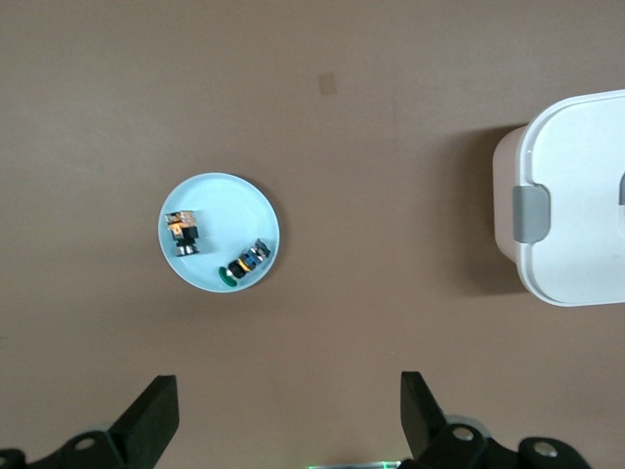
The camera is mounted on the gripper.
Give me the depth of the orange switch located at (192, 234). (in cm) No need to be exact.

57 centimetres.

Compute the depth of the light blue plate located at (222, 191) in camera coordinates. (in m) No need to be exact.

0.57 metres.

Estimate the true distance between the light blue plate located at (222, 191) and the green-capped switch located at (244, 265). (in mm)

117 millimetres.

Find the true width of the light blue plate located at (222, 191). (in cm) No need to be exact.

19 centimetres.

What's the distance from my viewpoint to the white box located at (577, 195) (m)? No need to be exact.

0.40 metres.

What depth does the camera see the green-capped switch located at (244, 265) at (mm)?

555 millimetres.

